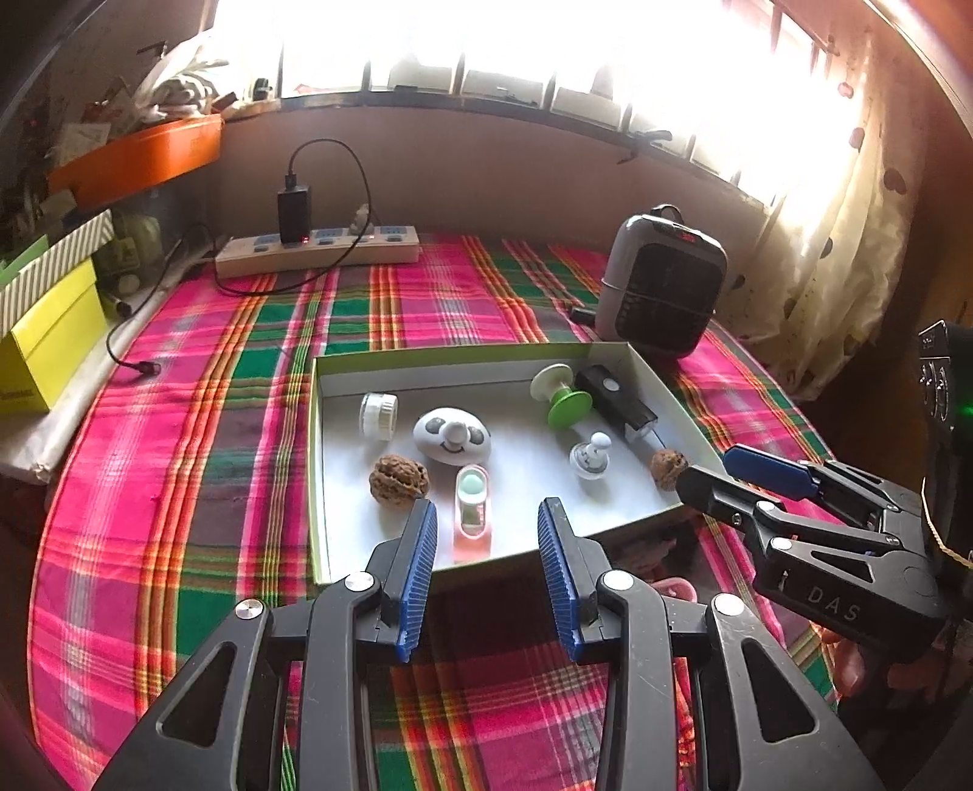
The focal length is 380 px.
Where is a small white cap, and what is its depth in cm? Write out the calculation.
Pixel: (379, 415)
Edges: (376, 441), (380, 393)
Size in the image = sqrt((380 - 376)^2 + (441 - 393)^2) = 48 px
Actual size ≈ 2.7 cm
Distance from the camera = focal length * actual size / size in the image = 380 * 2.7 / 48 = 21.4 cm
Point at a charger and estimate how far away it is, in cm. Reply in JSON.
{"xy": [294, 213], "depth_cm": 34.5}
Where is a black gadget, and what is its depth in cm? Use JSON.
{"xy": [616, 404], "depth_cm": 24.9}
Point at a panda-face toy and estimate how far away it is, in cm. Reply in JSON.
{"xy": [452, 436], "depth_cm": 20.4}
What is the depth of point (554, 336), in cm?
34.4
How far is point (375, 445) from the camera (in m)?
0.217
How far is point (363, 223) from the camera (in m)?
0.400
